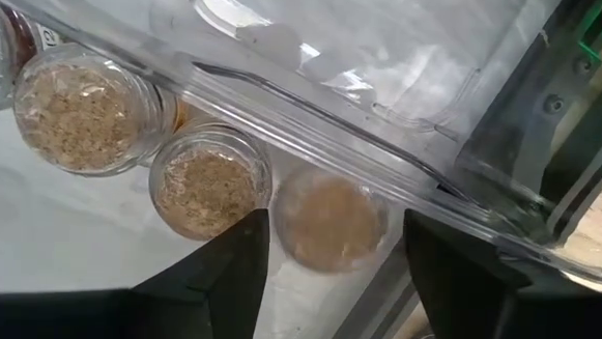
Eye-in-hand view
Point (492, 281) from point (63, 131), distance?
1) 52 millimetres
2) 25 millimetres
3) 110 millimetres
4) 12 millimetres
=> 3
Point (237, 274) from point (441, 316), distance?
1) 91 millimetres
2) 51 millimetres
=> 2
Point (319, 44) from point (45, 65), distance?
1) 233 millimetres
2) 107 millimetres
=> 2
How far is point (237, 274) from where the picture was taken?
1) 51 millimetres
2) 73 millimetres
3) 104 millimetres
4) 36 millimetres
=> 2
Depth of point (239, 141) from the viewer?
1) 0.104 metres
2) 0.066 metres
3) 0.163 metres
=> 1
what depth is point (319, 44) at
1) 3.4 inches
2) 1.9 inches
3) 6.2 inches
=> 3
